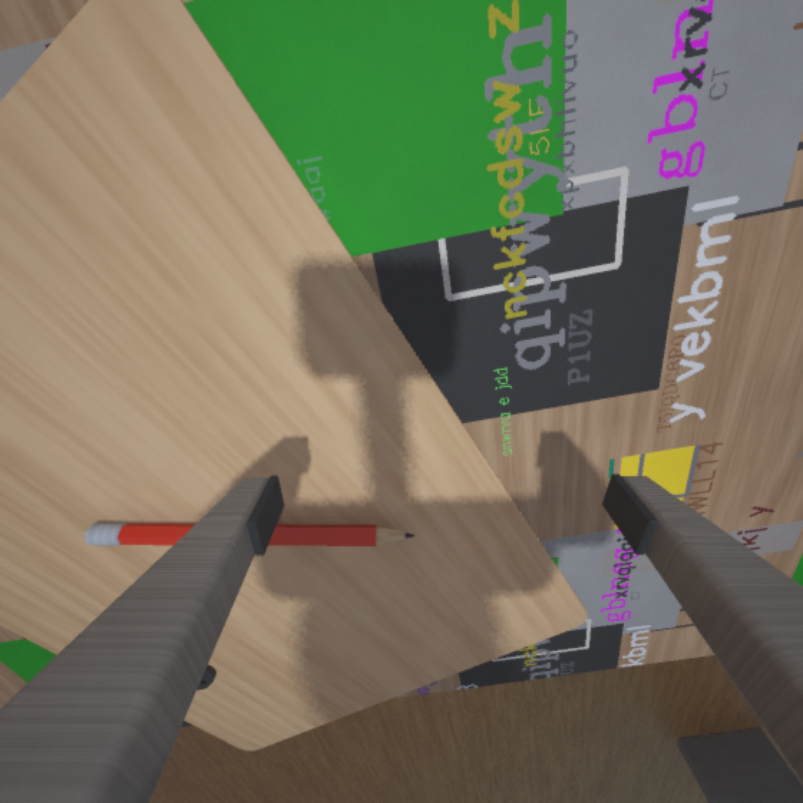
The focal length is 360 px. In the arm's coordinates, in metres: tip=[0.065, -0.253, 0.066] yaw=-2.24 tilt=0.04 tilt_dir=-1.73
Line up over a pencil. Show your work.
Pencil: pixel (278, 538)
Going straight down, the gripper lands at: (426, 410)
Offset right in the picture ≈ -0.064 m
Offset up in the picture ≈ -0.056 m
Picture right, in the arm's axes = (cos(yaw), sin(yaw)) = (cos(-2.24), sin(-2.24)) = (-0.620, -0.784)
Picture up, in the arm's axes = (-sin(yaw), cos(yaw)) = (0.784, -0.620)
Move = offset right × picture right + offset up × picture up = -0.064 × (-0.620, -0.784) + (-0.056) × (0.784, -0.620) = (-0.004, 0.085) m
Goal = tip + move = (0.065, -0.253) + (-0.004, 0.085) = (0.061, -0.168) m
Length of the move = √((-0.004)² + 0.085²) = 0.085 m
Lined up before moving (within 0.02 m)? 0.085 ≥ 0.02, so no
